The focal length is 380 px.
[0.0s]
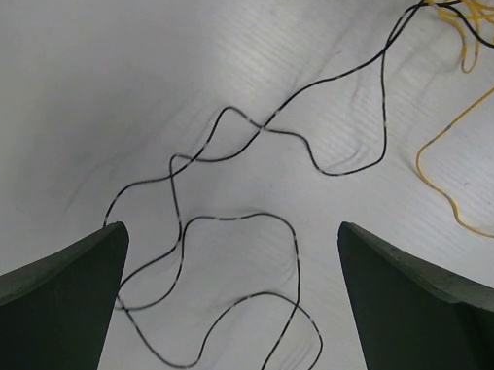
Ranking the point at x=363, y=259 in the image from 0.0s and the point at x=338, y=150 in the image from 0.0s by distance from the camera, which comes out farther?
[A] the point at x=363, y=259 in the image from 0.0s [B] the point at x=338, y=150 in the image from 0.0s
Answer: B
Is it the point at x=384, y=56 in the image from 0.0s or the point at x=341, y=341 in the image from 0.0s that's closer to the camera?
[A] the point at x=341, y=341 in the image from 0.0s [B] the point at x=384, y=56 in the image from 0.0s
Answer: B
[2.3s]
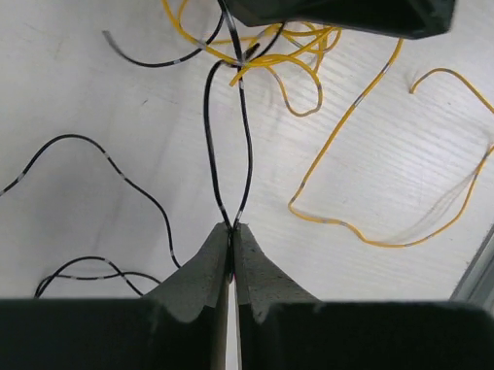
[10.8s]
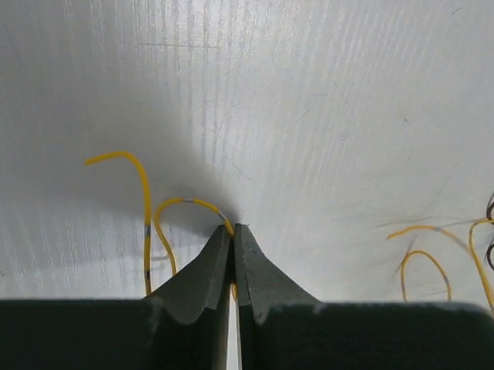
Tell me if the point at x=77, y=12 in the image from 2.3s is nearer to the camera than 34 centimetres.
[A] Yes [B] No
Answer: A
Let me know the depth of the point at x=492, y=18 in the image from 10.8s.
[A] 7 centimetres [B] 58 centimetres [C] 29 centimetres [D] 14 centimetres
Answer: D
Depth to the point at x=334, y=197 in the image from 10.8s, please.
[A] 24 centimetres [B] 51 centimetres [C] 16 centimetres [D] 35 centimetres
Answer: C
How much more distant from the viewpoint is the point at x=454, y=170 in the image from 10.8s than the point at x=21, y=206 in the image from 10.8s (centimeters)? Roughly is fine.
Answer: 7 centimetres
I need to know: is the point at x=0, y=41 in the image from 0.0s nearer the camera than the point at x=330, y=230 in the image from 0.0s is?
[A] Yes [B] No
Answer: A
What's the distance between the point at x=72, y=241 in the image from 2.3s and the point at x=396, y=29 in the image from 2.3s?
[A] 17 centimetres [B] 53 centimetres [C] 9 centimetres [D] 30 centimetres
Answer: A
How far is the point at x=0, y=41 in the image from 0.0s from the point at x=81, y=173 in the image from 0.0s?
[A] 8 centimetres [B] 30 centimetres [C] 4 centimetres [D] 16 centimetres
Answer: A
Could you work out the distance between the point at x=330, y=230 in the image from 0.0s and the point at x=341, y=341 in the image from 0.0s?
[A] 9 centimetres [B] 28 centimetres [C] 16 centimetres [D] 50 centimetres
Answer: A
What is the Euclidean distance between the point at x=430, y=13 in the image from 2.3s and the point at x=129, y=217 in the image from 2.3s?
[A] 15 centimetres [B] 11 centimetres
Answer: A
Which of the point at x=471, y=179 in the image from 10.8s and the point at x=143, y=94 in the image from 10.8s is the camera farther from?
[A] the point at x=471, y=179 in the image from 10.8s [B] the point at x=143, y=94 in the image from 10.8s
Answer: A
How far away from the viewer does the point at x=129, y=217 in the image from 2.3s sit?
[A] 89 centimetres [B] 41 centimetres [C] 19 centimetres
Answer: C
